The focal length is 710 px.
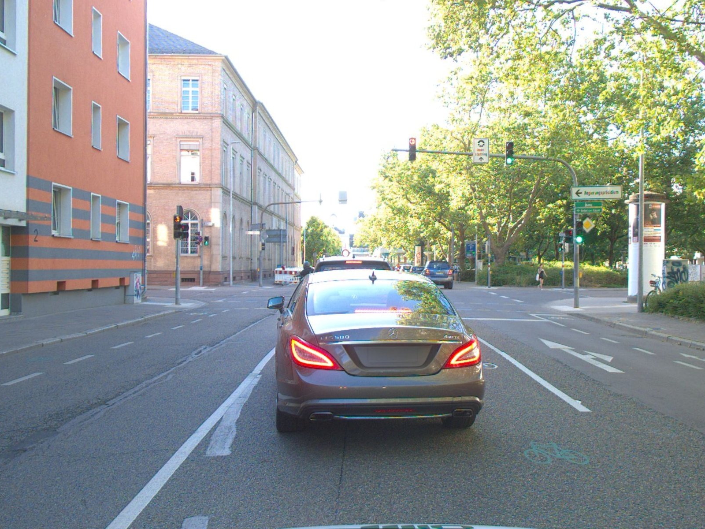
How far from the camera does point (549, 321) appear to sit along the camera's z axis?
1983cm

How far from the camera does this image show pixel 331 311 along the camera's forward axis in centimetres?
619

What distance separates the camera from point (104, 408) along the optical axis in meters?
7.93

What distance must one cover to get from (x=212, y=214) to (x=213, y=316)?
23916 millimetres

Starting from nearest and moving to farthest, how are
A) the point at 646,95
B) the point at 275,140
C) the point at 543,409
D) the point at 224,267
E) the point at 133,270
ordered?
the point at 543,409 → the point at 646,95 → the point at 133,270 → the point at 224,267 → the point at 275,140

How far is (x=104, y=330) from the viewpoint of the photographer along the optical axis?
662 inches

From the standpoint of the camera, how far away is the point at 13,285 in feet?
59.7

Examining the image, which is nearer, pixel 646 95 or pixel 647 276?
pixel 646 95

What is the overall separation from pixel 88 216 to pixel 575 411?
18.1 m

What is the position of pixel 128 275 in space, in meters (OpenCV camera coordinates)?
(-7.95, 0.36, 25.65)

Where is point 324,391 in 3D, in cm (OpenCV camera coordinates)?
(-22, 95, 558)

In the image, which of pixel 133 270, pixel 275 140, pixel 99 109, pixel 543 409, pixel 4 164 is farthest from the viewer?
pixel 275 140

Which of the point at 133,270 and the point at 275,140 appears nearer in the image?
the point at 133,270

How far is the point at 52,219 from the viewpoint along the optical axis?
17.9 meters

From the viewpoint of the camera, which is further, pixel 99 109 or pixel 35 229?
pixel 99 109

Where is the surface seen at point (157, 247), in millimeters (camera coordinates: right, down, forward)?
(-12073, -1006, 44521)

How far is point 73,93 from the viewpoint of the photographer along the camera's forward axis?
68.1ft

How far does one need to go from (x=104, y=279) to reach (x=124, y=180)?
3737 mm

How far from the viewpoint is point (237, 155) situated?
165ft

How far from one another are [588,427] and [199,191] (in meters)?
39.9

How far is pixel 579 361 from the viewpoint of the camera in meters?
11.6

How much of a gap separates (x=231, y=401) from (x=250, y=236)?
160ft

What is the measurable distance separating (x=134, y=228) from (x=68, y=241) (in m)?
5.85
